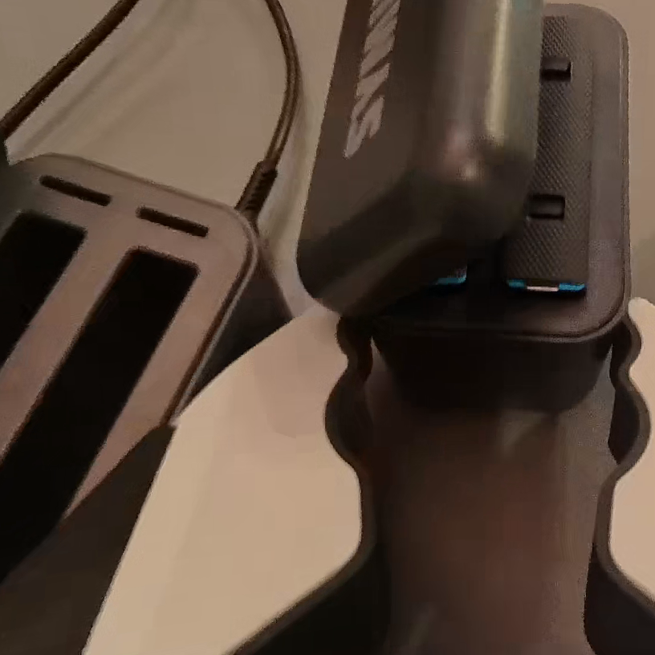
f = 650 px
The distance of the black charger @ (501, 364) from pixel (418, 280) is about thirty-three millimetres.
When pixel (554, 111) and pixel (285, 168) are compared by camera distance, the farther is pixel (285, 168).
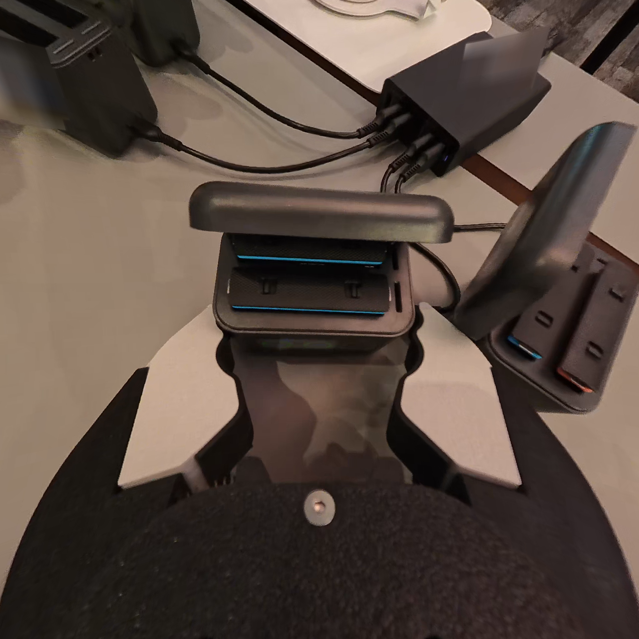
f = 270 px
The distance of the black charger @ (313, 325) from pixel (292, 79) is about two hundred thirteen millimetres.
When pixel (90, 152) and the black charger @ (313, 325) are compared by camera distance, the farther is pixel (90, 152).
